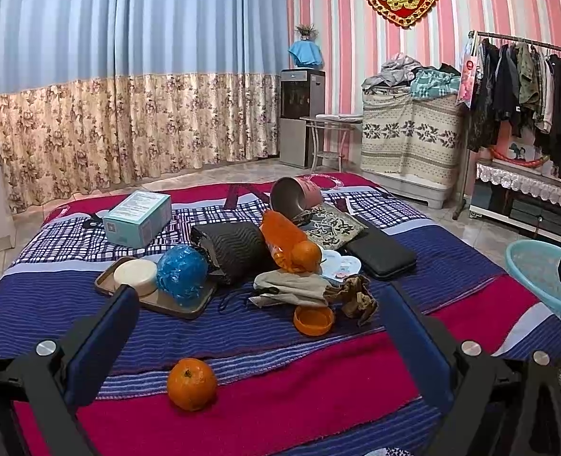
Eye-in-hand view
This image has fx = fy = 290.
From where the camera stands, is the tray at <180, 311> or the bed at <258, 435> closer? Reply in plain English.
That's the bed.
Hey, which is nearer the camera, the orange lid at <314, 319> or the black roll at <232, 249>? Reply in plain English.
The orange lid, by the look of it.
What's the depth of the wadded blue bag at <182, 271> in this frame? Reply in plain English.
289 millimeters from the camera.
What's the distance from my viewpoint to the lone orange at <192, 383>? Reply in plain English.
Approximately 191 millimeters.
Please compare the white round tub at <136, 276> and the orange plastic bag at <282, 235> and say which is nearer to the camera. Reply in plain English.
The white round tub is nearer the lens.
